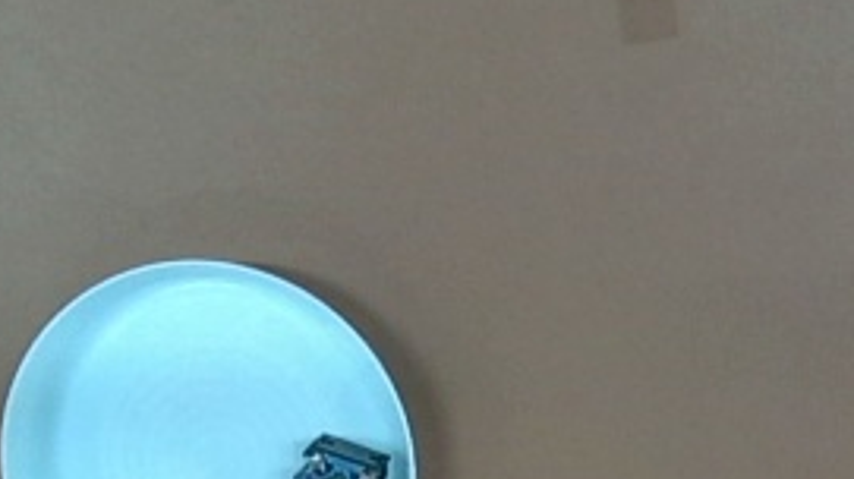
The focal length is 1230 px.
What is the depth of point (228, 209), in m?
0.530
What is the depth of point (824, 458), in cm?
53.7
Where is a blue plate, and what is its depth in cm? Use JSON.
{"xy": [168, 401], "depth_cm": 54.6}
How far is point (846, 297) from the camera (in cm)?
52.3
